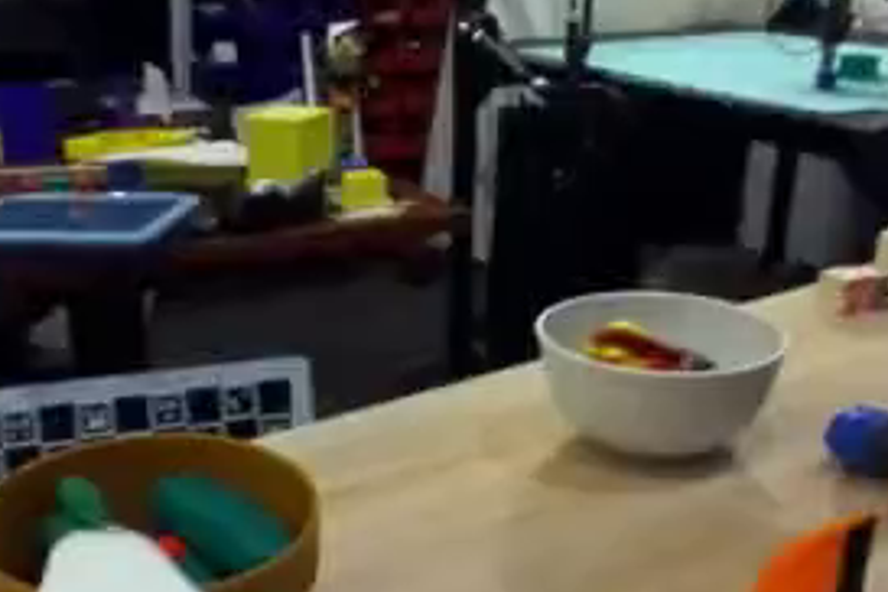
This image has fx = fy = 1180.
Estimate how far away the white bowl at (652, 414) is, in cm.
66.9
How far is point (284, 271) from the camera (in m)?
4.267
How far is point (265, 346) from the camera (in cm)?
353.2
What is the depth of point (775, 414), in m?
0.789
